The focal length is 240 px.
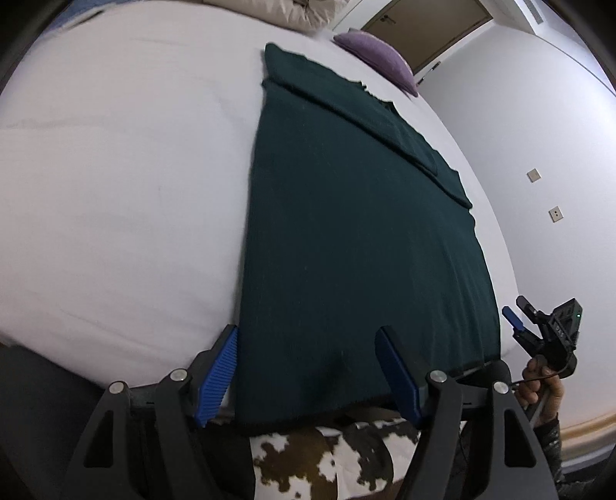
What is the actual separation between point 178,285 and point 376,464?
23.1cm

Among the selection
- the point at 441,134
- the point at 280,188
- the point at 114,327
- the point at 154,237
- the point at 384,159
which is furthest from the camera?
the point at 441,134

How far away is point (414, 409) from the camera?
0.06 metres

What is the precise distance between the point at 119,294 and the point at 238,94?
0.21m

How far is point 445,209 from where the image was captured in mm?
339

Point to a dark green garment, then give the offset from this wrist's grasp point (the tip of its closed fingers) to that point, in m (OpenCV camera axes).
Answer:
(354, 238), offset (0.036, -0.056, 0.052)

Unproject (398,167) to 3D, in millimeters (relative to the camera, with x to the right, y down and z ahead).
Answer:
(126, -137, 293)

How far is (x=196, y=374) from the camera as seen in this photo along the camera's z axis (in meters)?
0.07

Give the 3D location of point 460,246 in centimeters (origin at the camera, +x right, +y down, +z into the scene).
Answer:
(23.6, -3.1, 31.3)

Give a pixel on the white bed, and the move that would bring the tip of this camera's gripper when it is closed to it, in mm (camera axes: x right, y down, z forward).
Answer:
[115, 192], offset (-109, -77, -33)

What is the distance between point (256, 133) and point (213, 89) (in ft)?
0.26

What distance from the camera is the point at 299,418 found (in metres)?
0.10

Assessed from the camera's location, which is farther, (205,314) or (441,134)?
(441,134)

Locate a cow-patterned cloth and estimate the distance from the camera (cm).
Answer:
[327,454], 15.4 cm

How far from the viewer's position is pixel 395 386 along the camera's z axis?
0.08 m

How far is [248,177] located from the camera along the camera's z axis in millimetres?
155

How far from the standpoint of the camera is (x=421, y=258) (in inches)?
8.96

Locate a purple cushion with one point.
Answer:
(379,57)

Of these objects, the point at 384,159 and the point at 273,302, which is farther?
the point at 384,159

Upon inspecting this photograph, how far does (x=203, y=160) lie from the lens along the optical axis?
5.48 inches

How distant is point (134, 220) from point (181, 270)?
40mm
